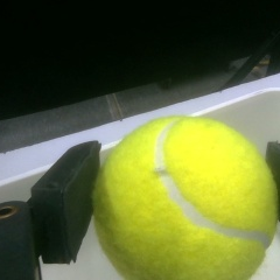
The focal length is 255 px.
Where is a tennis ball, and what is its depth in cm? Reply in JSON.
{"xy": [185, 197], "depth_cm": 7.1}
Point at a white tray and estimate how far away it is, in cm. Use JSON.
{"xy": [261, 110], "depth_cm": 16.0}
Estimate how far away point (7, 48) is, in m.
0.927
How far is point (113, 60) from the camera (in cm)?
109.7
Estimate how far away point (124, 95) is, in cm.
145.6
